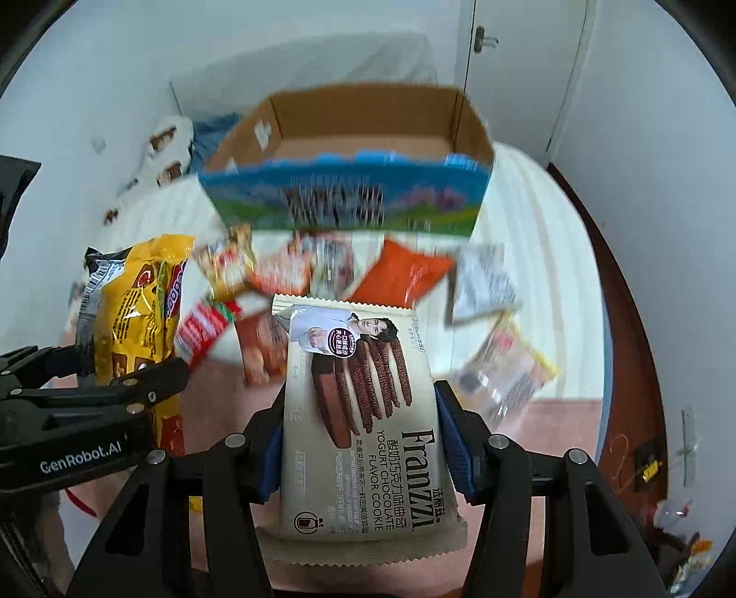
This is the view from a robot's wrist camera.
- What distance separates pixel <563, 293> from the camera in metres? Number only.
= 0.310
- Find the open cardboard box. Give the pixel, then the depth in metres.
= <350, 202>, 0.324 m
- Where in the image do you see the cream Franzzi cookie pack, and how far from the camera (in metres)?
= <364, 414>, 0.094 m
